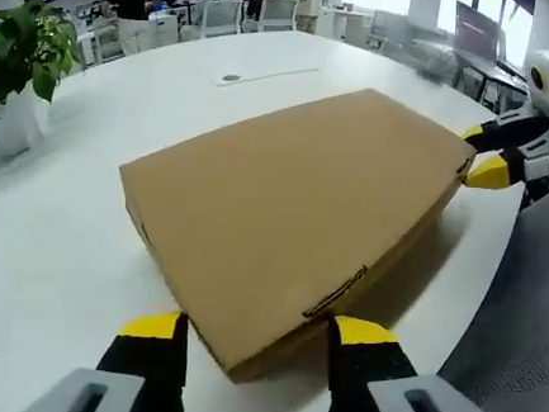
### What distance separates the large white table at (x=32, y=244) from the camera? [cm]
~21.2 centimeters

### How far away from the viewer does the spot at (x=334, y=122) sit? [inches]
~8.4 inches

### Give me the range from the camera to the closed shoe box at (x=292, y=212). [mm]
~141 millimeters

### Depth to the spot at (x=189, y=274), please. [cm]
~11.1 centimeters

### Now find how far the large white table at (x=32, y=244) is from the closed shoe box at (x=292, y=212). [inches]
~11.8 inches

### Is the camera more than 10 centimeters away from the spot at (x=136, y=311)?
yes

